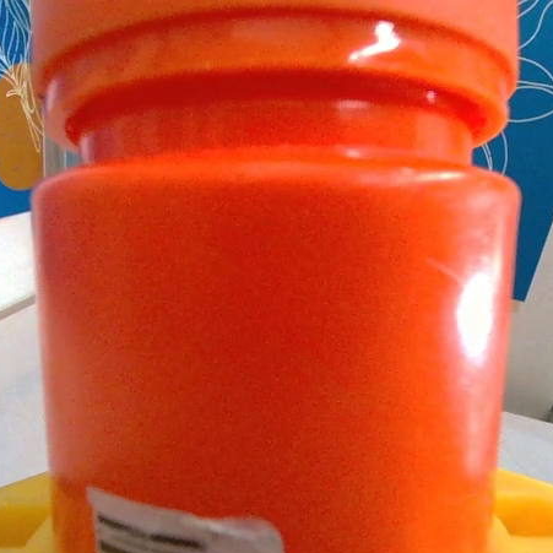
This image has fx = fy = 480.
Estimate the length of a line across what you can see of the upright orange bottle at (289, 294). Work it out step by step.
True span: about 5.3 cm
Endpoints: (38, 294), (510, 294)
Apparent span = 510 - 38 = 472 px
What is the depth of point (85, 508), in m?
0.06
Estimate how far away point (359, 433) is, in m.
0.05
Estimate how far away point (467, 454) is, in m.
0.05
